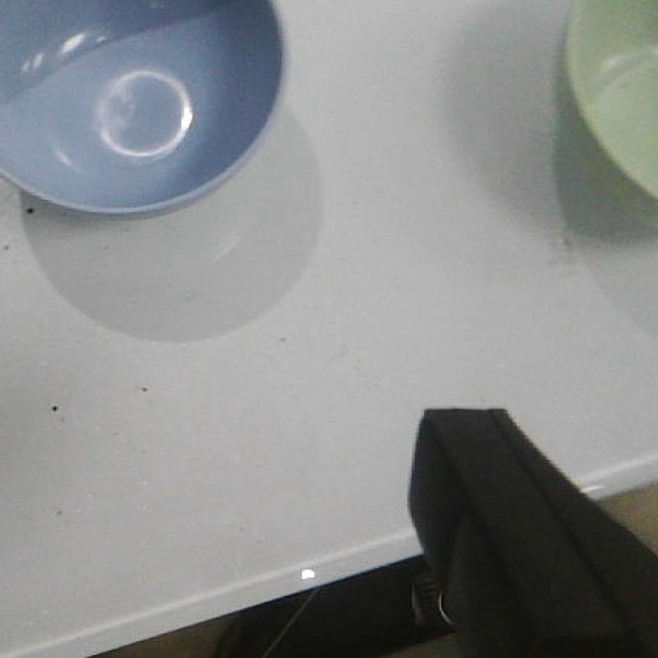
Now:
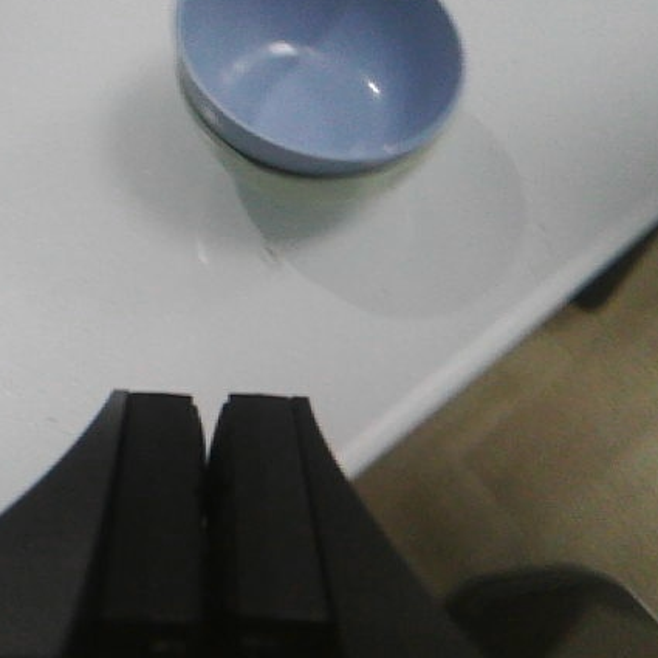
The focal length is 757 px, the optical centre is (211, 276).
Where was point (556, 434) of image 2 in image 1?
hidden
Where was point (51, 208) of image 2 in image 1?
[345, 107]
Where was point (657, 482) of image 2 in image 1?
out of view
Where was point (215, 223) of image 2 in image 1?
[516, 187]
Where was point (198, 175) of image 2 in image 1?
[515, 123]
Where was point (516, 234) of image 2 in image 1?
out of view
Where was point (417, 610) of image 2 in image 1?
on the gripper
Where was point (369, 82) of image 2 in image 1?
out of view
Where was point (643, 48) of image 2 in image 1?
out of view
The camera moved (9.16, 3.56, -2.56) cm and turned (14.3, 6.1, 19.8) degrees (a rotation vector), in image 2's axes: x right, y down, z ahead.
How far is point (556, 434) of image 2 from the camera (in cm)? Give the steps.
In image 1: hidden, so can't triangulate
Depth: about 113.3 cm
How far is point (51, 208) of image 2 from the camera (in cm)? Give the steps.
In image 1: (345, 107)
Lens distortion: small
Without the rotation = (345, 107) rotated by (-14.3, -6.1, -19.8) degrees = (231, 276)
Parallax in x = 231 - 51 = 180 px
Pixels from centre = 231 - 211 = 20 px
Depth = (focal length * move right - pixels from centre * move ahead) / parallax = (757 * 9.16 - 20 * (-2.56)) / 180 = (6934.12 - (-51.2)) / 180 = 6985.32 / 180 = 38.8 cm
